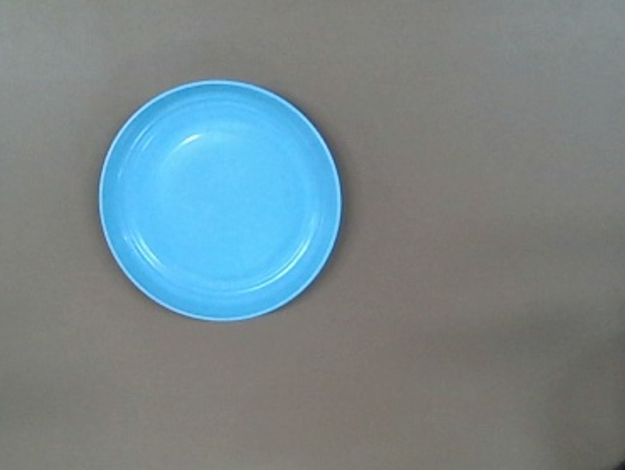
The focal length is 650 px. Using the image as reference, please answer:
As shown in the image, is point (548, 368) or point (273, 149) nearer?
point (273, 149)

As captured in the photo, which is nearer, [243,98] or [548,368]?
[243,98]

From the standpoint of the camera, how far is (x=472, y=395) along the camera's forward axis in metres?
0.598

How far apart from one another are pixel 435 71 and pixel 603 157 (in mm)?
160

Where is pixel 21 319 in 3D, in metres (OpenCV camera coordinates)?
(-0.264, 0.076, 0.572)

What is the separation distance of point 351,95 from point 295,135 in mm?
57

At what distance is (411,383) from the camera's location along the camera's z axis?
59.4cm

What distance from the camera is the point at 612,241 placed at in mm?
574

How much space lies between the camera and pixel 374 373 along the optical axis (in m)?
0.591

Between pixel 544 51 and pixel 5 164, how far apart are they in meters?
0.457

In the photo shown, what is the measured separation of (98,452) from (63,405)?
0.057m

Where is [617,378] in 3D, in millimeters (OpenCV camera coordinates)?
(276, 131, 598)

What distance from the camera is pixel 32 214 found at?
554mm

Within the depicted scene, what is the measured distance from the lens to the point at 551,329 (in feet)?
1.928

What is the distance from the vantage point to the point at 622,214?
0.569 meters

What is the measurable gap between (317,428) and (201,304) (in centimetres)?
16.2

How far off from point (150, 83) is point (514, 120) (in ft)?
0.988

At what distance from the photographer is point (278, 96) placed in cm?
52.2

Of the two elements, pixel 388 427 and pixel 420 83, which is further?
pixel 388 427

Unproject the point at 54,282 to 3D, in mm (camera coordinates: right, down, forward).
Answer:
(-229, 42, 566)

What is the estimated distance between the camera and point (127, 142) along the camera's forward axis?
0.535 m
